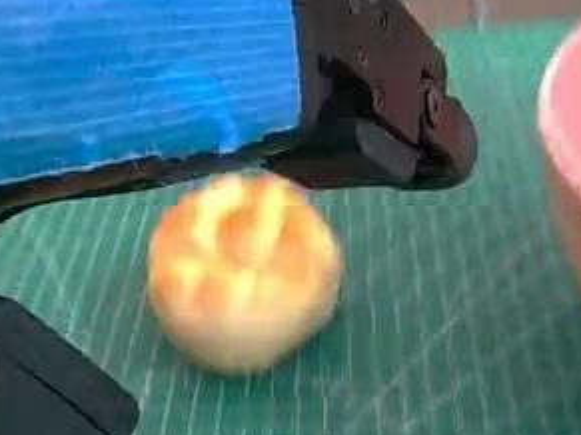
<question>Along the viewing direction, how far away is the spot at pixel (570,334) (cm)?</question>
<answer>29.4cm.</answer>
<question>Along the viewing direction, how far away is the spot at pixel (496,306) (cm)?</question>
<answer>30.9cm.</answer>
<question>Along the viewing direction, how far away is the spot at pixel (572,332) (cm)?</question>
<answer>29.4cm.</answer>
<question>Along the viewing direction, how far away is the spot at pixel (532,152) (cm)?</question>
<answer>38.5cm.</answer>
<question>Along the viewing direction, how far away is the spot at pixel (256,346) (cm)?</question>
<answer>27.9cm.</answer>
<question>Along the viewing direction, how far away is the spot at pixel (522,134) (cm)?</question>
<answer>39.7cm.</answer>
